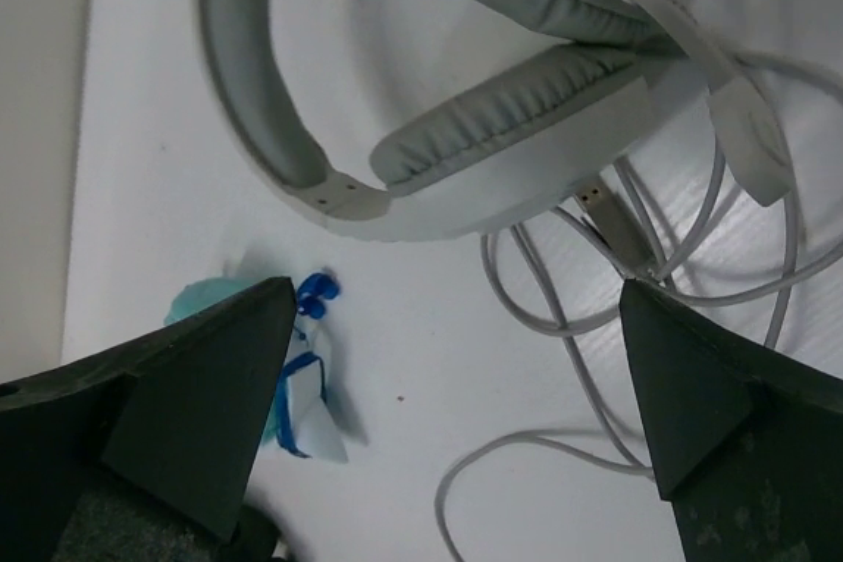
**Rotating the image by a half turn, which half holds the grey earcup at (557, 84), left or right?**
left

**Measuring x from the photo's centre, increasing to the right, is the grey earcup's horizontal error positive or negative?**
positive

